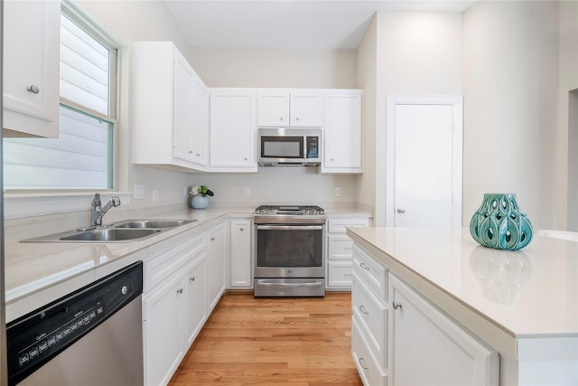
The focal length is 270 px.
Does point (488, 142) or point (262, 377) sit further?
point (488, 142)

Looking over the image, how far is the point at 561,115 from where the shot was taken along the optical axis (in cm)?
256

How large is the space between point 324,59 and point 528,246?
3.20m

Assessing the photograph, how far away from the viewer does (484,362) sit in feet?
1.85

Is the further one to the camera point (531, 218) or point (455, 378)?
point (531, 218)

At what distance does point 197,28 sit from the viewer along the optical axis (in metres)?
3.12

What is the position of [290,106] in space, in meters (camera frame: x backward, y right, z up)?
(-3.25, 0.02, 1.03)

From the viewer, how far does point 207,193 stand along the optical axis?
10.8 ft

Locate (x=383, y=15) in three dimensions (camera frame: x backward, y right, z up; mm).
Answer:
(-2809, 967, 1814)

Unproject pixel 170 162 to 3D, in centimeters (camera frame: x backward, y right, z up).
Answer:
(-213, -93, 24)

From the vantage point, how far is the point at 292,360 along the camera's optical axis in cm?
184

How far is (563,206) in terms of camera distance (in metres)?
2.54

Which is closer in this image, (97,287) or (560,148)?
(97,287)

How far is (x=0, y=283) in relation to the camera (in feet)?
1.44

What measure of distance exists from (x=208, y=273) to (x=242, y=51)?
2838 millimetres

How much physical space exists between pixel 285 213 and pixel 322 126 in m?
1.15

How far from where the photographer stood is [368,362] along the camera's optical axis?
1354 millimetres

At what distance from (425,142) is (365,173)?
701mm

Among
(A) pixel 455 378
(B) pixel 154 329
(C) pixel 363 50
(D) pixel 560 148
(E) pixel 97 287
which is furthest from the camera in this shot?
(C) pixel 363 50

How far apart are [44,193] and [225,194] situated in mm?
2200

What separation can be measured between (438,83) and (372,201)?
139 centimetres

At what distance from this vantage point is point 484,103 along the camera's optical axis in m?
2.69

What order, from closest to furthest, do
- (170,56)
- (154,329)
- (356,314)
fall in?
1. (154,329)
2. (356,314)
3. (170,56)
